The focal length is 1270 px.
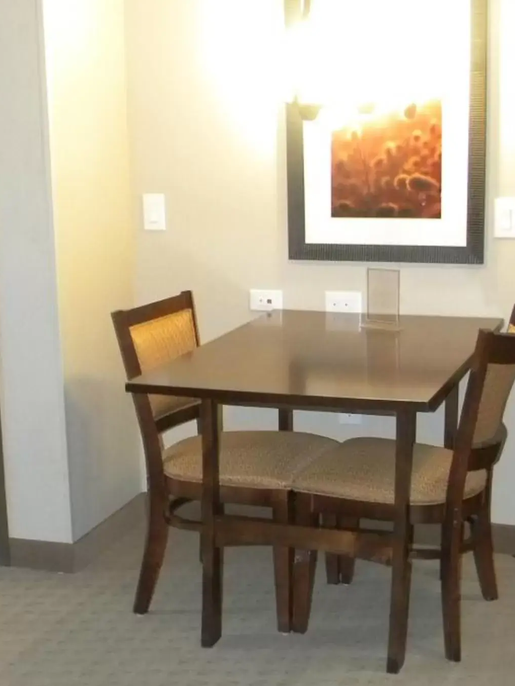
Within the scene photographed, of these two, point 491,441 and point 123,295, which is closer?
point 491,441

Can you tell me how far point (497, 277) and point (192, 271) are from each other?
1.03 meters

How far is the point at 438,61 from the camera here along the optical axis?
4035 mm

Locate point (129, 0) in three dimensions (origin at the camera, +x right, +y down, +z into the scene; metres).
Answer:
(-0.43, -1.15, 4.32)

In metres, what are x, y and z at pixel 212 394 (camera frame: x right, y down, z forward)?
(-0.12, 0.13, 3.28)

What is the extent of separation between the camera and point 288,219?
4263mm

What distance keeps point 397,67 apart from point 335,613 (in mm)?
1703

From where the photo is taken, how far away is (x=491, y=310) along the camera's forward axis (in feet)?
13.4

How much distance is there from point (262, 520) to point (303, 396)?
45 cm

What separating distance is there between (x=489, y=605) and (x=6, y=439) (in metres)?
1.59

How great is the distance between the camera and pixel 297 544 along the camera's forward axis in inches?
134

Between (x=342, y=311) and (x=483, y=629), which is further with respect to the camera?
(x=342, y=311)

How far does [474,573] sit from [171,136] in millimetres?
1756

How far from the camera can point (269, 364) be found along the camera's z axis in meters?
3.52

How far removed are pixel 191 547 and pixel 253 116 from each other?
145 cm

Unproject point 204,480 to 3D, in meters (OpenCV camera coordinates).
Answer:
(-0.15, 0.38, 3.46)

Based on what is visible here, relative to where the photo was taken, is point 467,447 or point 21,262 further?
point 21,262

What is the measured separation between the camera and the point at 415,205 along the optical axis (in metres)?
4.12

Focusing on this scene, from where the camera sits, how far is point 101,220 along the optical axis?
421cm

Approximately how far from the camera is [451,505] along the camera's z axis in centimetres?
332

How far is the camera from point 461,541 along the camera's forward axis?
343cm
